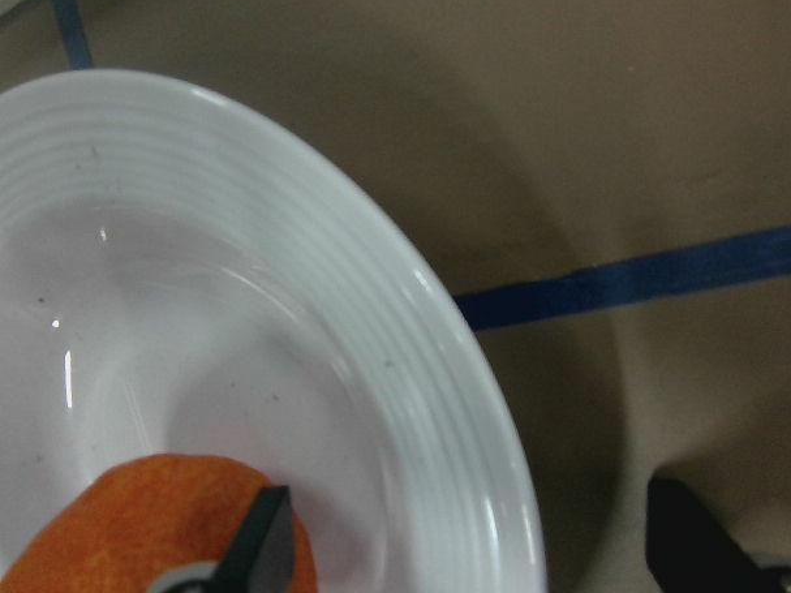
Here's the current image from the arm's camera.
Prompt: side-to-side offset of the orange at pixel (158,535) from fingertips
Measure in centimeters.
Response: Left 6.9cm.

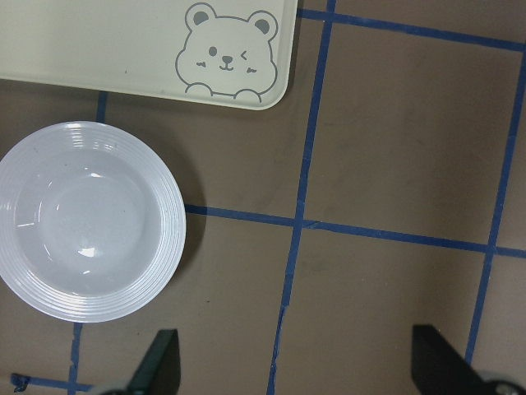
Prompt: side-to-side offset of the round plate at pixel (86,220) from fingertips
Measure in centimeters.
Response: Left 22.1cm.

